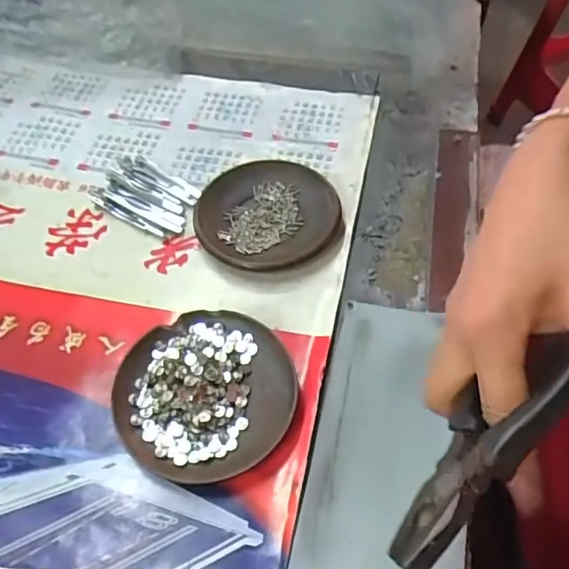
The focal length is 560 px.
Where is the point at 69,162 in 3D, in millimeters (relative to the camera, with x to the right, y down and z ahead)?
(-198, -112, 514)

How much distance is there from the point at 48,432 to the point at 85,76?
395 mm

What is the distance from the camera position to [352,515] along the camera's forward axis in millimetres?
318

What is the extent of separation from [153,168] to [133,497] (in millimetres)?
289

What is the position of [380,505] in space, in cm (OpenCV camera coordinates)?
(5.5, 12.7, 31.8)

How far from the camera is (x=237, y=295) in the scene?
0.423 m

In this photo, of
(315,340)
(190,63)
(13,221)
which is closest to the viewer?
(315,340)

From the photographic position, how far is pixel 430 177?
0.483 meters

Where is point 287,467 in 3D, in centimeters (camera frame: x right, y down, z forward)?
(0.2, 11.2, 34.1)

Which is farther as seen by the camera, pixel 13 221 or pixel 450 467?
pixel 13 221

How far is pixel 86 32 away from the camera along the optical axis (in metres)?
0.562

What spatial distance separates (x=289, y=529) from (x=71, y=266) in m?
0.263

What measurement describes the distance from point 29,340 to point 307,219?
0.753ft

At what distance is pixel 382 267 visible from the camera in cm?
43.2

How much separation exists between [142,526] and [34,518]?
0.215 feet

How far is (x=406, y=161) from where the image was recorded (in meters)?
0.503

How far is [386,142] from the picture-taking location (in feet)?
1.678

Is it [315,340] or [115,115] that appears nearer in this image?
[315,340]

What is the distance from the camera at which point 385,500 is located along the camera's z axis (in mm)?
319

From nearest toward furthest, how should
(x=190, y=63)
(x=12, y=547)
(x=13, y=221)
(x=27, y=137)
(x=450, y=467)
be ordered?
(x=450, y=467)
(x=12, y=547)
(x=13, y=221)
(x=27, y=137)
(x=190, y=63)

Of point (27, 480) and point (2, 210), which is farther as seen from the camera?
point (2, 210)

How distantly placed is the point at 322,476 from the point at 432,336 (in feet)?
0.397

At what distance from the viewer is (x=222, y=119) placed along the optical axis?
551 mm
